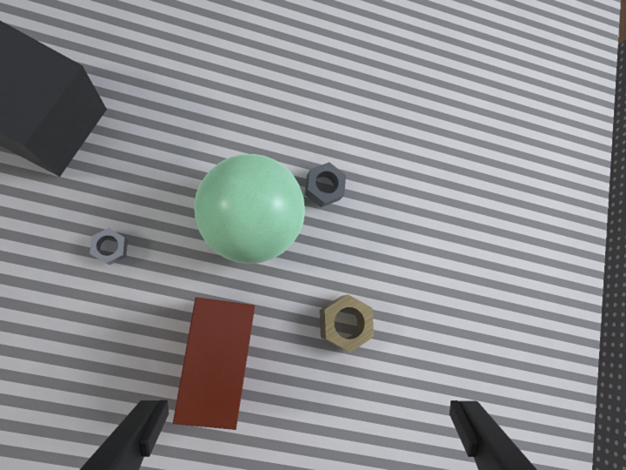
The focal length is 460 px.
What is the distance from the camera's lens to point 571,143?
0.38 meters

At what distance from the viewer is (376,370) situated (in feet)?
1.02

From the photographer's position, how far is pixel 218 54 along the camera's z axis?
1.086 ft

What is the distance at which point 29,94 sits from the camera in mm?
247

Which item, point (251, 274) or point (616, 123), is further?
point (616, 123)

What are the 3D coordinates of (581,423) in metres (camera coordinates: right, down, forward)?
(0.195, 0.137, 0.332)

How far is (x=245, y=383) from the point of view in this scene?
294mm

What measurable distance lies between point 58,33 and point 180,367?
0.24 metres

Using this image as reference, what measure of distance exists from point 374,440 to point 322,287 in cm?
10.6

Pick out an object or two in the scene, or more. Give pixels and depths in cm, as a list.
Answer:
- block (214, 364): 24.7 cm
- ball (249, 208): 24.8 cm
- nut (362, 318): 30.3 cm

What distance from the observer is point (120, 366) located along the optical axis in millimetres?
282

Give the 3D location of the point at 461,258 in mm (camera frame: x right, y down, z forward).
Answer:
(109, 17, 338)

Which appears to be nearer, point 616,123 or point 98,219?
point 98,219

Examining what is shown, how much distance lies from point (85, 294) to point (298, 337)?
5.41 inches

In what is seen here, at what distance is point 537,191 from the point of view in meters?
0.36

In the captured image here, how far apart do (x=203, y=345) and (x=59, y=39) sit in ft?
0.76

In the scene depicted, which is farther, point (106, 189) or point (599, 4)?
point (599, 4)

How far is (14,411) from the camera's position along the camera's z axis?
267mm
